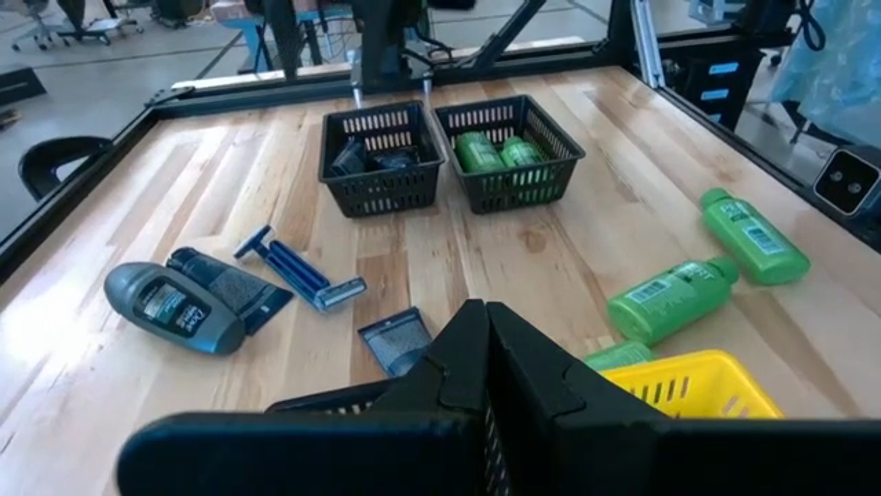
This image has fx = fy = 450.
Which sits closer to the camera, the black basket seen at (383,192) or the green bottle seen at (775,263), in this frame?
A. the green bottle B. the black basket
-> A. the green bottle
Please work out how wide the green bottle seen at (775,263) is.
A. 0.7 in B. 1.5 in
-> B. 1.5 in
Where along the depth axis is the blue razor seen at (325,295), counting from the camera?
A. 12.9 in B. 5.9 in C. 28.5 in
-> A. 12.9 in
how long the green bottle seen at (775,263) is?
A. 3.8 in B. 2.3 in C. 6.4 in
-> A. 3.8 in
